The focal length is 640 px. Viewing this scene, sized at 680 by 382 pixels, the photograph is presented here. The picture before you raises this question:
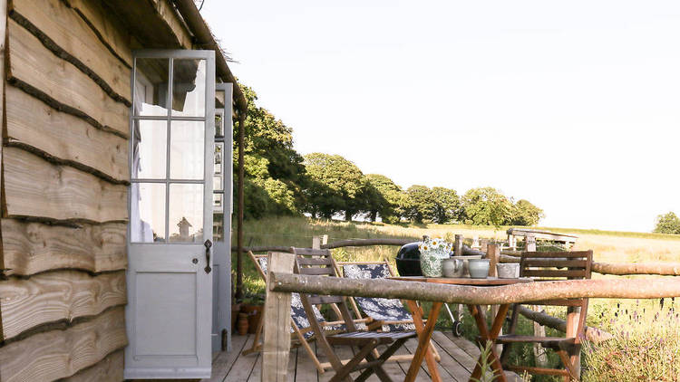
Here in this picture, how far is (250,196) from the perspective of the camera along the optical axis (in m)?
22.9

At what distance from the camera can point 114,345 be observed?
13.1 ft

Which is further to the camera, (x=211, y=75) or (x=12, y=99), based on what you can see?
(x=211, y=75)

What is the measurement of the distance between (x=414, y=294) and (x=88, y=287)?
1945 mm

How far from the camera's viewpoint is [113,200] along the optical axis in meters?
4.05

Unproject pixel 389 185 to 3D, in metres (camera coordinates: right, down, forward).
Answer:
(4.48, -0.53, 58.44)

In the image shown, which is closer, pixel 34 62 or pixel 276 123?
pixel 34 62

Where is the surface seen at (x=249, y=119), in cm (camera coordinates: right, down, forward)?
(-380, -303, 2714)

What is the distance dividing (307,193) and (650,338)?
128 ft

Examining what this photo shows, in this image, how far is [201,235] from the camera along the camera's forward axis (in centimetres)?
439

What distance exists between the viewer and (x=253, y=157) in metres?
26.0

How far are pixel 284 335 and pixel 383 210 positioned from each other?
158 feet

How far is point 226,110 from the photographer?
19.0 feet

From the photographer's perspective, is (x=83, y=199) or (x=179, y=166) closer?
(x=83, y=199)

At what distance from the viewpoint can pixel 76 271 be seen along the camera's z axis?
3465mm

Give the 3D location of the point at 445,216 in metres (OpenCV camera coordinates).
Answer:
(9.99, 2.44, 61.00)

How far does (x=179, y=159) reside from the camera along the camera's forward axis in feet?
14.6

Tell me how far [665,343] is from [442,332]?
320cm

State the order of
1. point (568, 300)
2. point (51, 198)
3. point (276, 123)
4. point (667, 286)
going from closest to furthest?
point (667, 286) → point (51, 198) → point (568, 300) → point (276, 123)

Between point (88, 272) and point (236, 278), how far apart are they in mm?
4199

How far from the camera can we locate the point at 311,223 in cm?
2653

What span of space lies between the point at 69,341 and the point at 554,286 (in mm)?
2395

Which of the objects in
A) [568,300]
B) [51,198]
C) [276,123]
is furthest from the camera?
[276,123]
